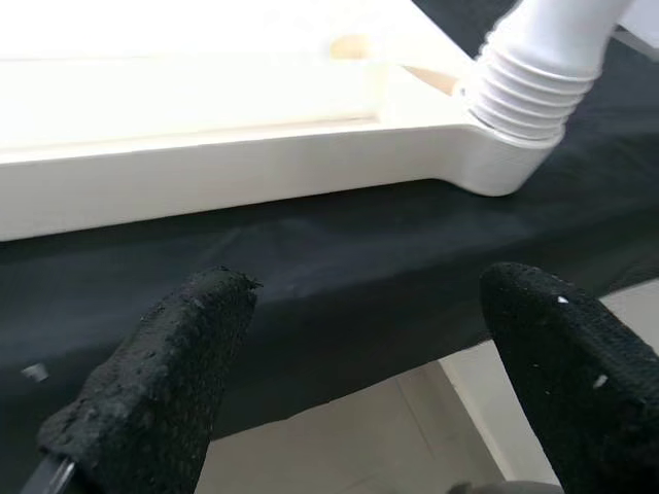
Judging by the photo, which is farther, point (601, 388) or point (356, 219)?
point (356, 219)

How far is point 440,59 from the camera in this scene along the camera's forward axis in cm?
24.0

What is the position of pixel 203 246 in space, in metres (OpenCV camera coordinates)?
(-0.053, 0.000, 0.176)

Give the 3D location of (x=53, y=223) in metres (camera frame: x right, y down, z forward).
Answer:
(-0.102, -0.008, 0.154)

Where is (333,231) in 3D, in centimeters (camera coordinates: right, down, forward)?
(0.2, -0.7, 19.4)

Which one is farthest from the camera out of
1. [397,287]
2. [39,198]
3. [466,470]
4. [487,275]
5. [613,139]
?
[466,470]

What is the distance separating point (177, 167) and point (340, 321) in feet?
0.31

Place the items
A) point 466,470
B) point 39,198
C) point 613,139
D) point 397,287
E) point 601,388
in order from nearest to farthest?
point 601,388
point 39,198
point 397,287
point 613,139
point 466,470

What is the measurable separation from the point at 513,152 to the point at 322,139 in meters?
0.09

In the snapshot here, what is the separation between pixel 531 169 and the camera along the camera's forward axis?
0.699ft

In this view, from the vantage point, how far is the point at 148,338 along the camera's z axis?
6.5cm

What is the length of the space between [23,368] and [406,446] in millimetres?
811

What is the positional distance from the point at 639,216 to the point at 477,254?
133 mm

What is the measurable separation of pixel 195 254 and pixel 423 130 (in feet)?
0.37

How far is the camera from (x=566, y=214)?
0.23m

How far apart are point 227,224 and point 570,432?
0.15 m

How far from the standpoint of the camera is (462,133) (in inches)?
7.70

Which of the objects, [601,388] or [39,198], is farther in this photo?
[39,198]

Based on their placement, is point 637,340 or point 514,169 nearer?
point 637,340

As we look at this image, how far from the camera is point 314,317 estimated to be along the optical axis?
177mm

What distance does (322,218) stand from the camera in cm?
19.8

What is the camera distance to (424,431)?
84.0 cm

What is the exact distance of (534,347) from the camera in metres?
0.08
